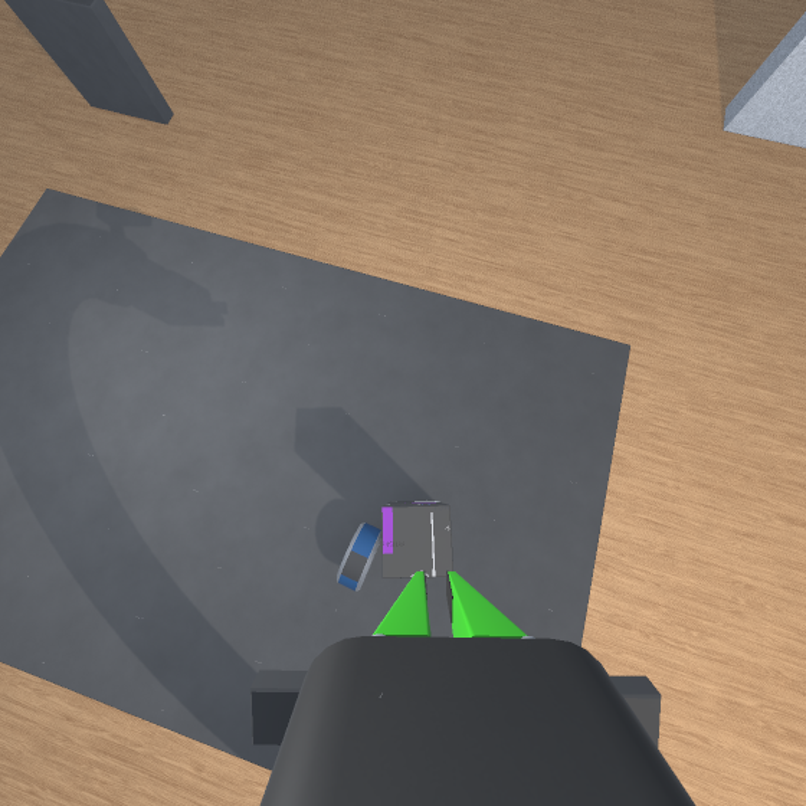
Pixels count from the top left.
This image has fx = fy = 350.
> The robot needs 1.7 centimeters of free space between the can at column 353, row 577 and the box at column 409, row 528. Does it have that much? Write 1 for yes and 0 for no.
0
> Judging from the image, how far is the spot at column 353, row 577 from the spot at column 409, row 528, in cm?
17.6 centimeters
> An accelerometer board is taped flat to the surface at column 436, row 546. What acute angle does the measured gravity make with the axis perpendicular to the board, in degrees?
0 deg
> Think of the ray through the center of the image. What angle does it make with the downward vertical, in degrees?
14 deg
